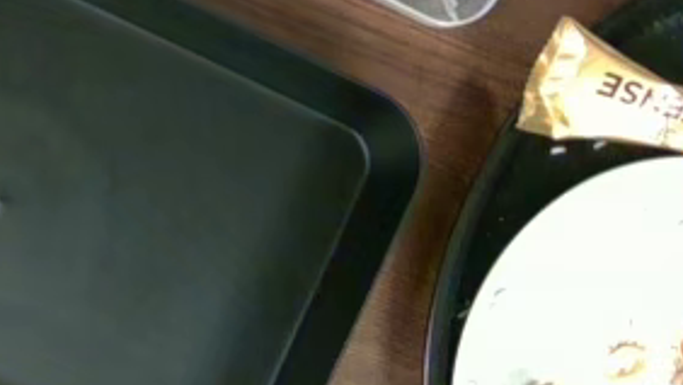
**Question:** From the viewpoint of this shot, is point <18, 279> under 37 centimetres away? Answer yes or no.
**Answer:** yes

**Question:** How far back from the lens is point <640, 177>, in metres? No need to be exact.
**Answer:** Roughly 0.31 metres from the viewpoint.

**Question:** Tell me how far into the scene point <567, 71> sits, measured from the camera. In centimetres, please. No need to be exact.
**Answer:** Close to 30 centimetres.

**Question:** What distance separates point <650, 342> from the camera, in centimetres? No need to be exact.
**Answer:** I'd estimate 33 centimetres.

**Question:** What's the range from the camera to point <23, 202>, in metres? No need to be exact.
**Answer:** Somewhere near 0.29 metres.

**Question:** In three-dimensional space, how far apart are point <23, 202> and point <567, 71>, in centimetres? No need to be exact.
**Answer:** roughly 21 centimetres

